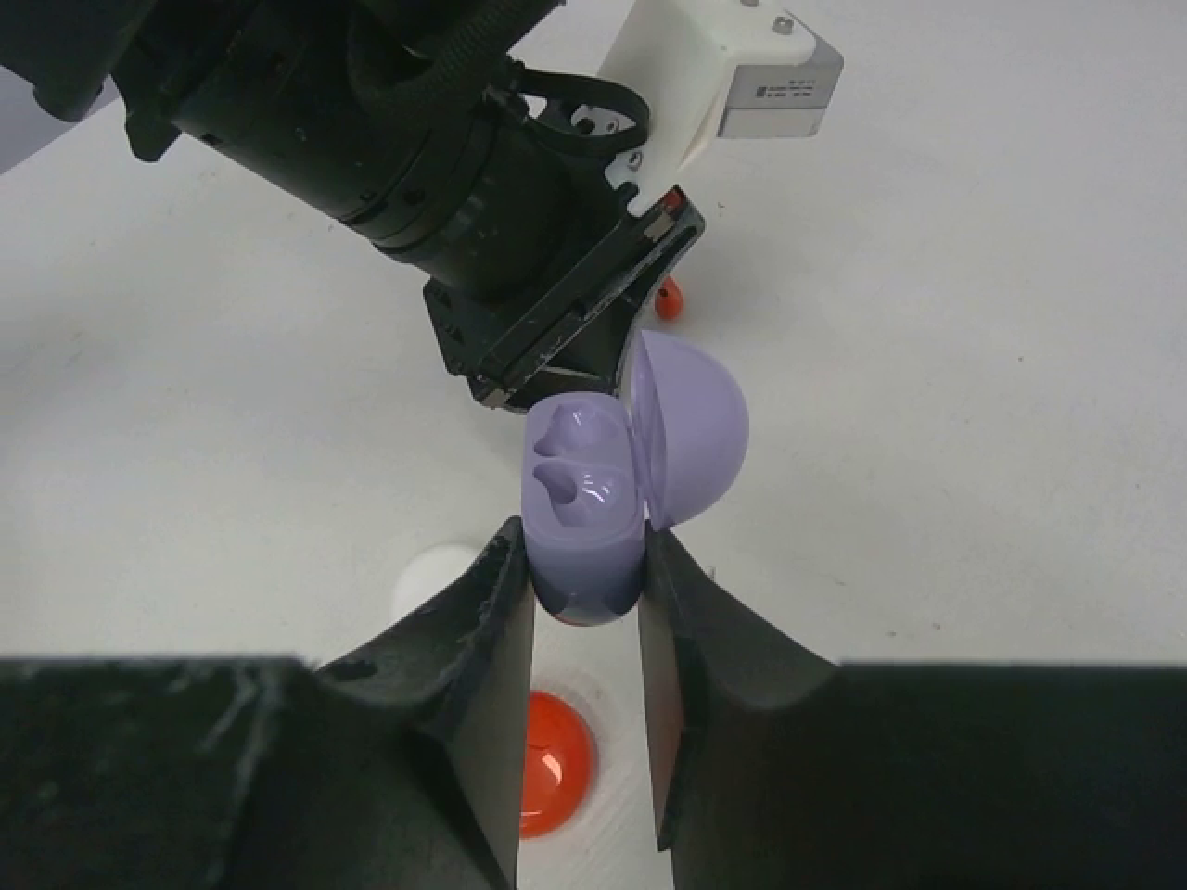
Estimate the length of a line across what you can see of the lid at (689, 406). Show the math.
Real size ~ 3.0 cm
Edge pixels: (689, 343), (689, 518)
Apparent size = 518 - 343 = 175 px
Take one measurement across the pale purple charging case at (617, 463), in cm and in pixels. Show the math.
Real size ~ 4.6 cm
Edge pixels: (531, 570), (706, 354)
Apparent size = sqrt((706 - 531)**2 + (570 - 354)**2) = 278 px
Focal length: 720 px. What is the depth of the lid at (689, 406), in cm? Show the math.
Depth = focal length * real size / apparent size = 720 * 3.0 / 175 = 12.3 cm
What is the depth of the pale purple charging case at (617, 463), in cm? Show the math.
Depth = focal length * real size / apparent size = 720 * 4.6 / 278 = 11.9 cm
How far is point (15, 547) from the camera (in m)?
0.358
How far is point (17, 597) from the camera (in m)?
0.343
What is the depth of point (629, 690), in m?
0.274
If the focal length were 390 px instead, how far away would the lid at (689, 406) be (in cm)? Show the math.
Depth = focal length * real size / apparent size = 390 * 3.0 / 175 = 6.7 cm
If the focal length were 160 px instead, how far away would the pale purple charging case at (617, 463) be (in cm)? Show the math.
Depth = focal length * real size / apparent size = 160 * 4.6 / 278 = 2.6 cm
